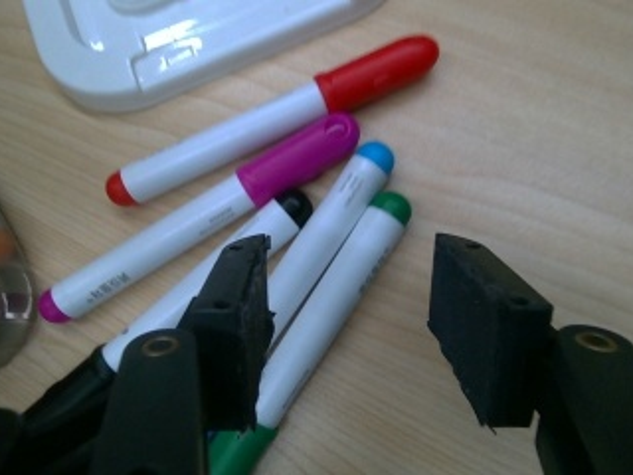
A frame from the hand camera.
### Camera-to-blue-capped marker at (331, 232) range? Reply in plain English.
The distance from the camera to the blue-capped marker at (331, 232) comes out to 15.0 centimeters.

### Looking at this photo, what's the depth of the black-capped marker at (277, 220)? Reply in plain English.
Relative to the camera, the black-capped marker at (277, 220) sits at a depth of 15.3 centimeters.

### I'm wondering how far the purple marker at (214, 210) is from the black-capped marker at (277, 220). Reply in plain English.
As the crow flies, the black-capped marker at (277, 220) to the purple marker at (214, 210) is 2.4 centimeters.

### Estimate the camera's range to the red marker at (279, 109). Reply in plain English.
The picture puts the red marker at (279, 109) at a depth of 16.1 centimeters.

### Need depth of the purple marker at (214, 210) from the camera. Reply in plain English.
The purple marker at (214, 210) is at a depth of 15.7 centimeters.

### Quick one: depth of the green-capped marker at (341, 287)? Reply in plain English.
The depth of the green-capped marker at (341, 287) is 14.7 centimeters.

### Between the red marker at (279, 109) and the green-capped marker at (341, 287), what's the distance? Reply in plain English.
A string stretched from the red marker at (279, 109) to the green-capped marker at (341, 287) would measure 7.0 centimeters.

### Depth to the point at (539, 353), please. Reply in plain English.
Seen from the camera, the point at (539, 353) lies at a depth of 7.1 centimeters.

